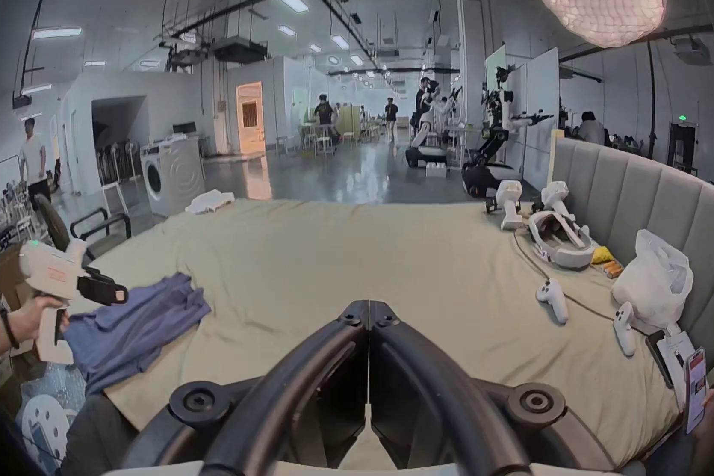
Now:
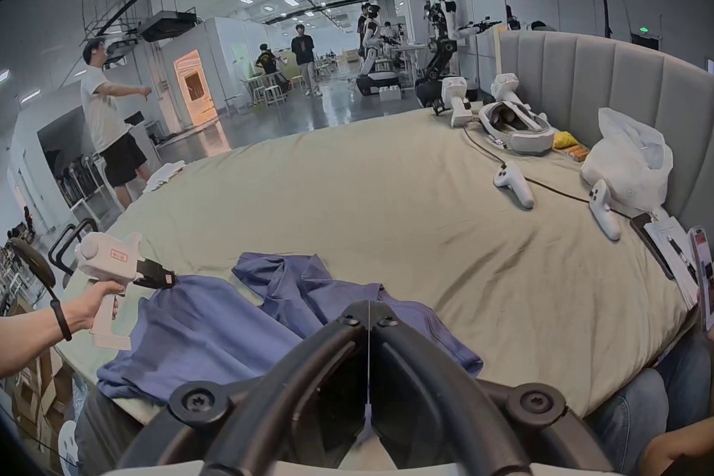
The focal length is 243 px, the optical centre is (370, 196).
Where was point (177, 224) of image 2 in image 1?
[223, 263]
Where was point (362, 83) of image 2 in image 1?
[411, 155]
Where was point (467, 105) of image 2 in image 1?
[518, 209]
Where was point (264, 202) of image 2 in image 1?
[320, 272]
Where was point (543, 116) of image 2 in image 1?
[586, 229]
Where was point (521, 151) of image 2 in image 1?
[563, 265]
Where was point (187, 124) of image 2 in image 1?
[234, 149]
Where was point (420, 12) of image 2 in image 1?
[477, 94]
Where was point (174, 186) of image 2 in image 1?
[221, 217]
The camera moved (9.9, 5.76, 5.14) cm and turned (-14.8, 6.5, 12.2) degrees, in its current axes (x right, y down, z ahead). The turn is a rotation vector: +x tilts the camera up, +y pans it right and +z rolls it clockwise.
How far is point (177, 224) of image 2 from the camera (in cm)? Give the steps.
Same point in image 1: (223, 263)
Lens distortion: too large to triangulate
Estimated depth ≈ 58.9 cm
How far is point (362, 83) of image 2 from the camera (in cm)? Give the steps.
Same point in image 1: (411, 155)
Lens distortion: too large to triangulate
Estimated depth ≈ 374.5 cm
